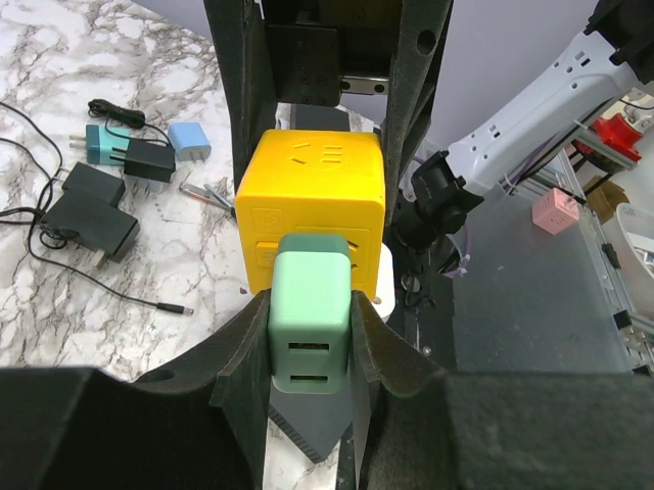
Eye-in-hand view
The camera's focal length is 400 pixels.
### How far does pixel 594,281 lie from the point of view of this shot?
797 millimeters.

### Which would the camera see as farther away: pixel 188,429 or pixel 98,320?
Pixel 98,320.

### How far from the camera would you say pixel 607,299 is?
778 millimeters.

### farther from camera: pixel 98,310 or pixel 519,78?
Pixel 519,78.

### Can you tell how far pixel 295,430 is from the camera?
372 millimeters.

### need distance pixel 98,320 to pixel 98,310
9 millimeters.

